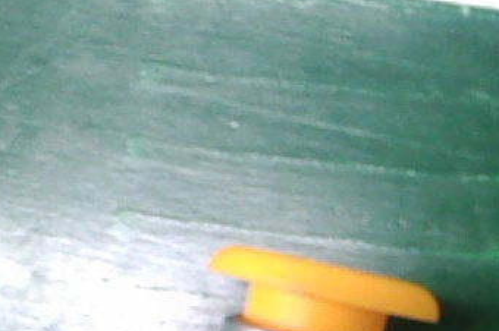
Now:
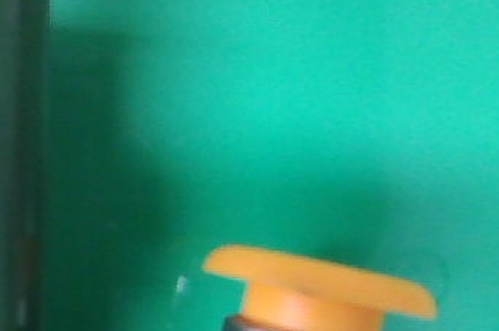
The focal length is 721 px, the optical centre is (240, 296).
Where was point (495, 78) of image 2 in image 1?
out of view
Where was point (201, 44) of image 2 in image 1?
out of view
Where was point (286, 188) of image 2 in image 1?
out of view
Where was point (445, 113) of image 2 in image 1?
out of view
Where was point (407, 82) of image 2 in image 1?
out of view
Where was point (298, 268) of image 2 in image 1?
moved
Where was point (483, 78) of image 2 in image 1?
out of view
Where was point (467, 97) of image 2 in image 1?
out of view
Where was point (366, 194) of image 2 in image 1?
out of view
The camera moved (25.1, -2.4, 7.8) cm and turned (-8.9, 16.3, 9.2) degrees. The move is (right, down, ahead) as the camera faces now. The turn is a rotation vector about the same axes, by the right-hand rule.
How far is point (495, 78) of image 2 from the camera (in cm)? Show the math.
Same point in image 1: out of view, so can't triangulate
Estimated depth ≈ 18.0 cm
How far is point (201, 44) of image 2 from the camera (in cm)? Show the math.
Same point in image 1: out of view, so can't triangulate
Estimated depth ≈ 16.7 cm
